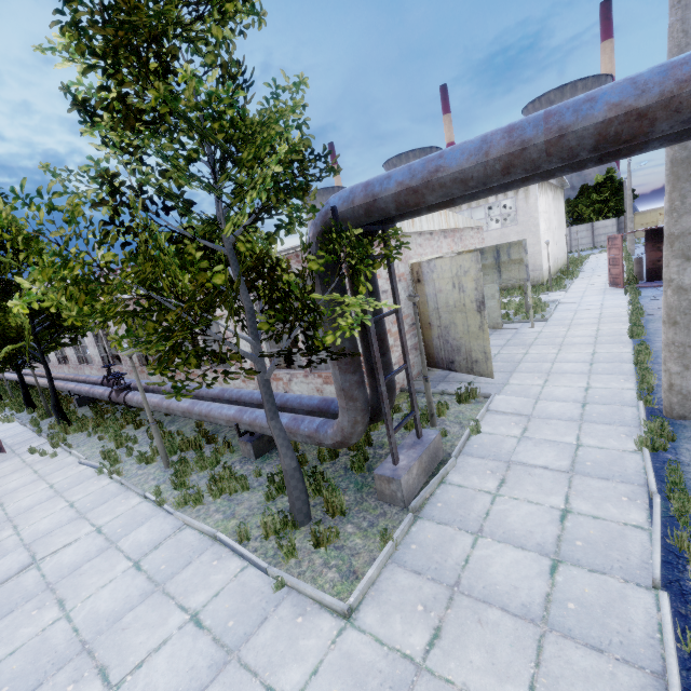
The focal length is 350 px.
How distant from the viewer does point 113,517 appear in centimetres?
758

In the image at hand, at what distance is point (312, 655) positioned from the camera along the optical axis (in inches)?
157

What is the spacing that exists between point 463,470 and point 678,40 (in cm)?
809

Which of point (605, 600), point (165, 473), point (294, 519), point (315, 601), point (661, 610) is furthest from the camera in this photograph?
point (165, 473)

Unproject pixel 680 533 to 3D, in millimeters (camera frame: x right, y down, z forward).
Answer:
(4116, 2313, 4242)

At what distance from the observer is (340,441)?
6.64 m

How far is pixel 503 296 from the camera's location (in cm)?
2477

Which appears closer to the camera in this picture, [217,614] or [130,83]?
[130,83]

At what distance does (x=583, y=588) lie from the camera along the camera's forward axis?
4.11 m

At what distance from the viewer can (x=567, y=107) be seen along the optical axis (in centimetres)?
336

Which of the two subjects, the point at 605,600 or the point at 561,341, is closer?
the point at 605,600

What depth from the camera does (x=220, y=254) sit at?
260 inches

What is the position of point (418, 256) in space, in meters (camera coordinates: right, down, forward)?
(2.67, -3.26, 12.66)

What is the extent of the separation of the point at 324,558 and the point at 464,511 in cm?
239

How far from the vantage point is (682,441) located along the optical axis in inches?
248

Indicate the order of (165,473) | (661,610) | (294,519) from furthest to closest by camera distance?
(165,473) → (294,519) → (661,610)

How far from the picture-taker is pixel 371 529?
5719mm

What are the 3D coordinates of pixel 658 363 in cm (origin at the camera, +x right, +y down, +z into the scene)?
(869, 50, 960)

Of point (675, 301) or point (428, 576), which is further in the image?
point (675, 301)

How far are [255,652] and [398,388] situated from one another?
805cm

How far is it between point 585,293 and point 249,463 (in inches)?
855

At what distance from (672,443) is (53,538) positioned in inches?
484

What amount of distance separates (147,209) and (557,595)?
744 centimetres
